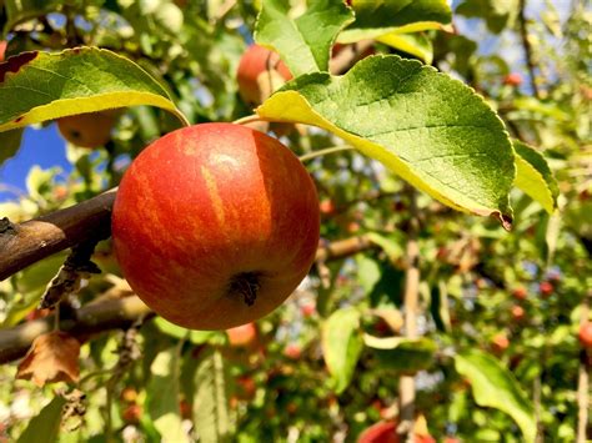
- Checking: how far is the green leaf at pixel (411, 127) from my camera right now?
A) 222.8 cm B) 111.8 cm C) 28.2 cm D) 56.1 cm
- C
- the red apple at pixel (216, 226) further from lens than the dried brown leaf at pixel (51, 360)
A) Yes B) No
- B
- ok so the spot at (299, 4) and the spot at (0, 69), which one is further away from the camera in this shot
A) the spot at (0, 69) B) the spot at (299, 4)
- B
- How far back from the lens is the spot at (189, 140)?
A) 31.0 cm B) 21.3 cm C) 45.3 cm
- A
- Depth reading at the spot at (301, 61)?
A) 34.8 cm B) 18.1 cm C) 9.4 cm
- A
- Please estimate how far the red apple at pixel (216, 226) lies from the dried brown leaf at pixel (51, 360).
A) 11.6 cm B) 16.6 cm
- A
